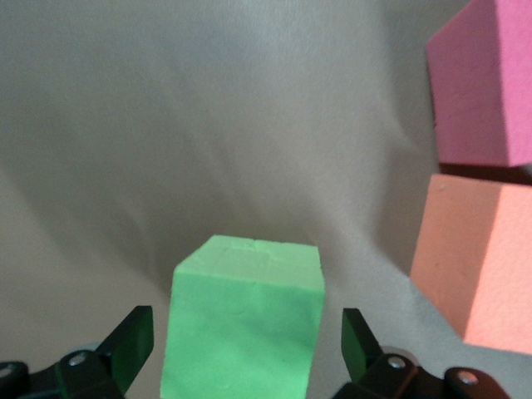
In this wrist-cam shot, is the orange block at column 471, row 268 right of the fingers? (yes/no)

Yes

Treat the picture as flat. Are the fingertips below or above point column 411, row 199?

Below

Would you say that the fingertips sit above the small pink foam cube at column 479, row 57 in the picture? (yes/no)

No

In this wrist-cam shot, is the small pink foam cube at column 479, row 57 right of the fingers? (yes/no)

Yes

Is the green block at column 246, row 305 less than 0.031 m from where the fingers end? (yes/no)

No

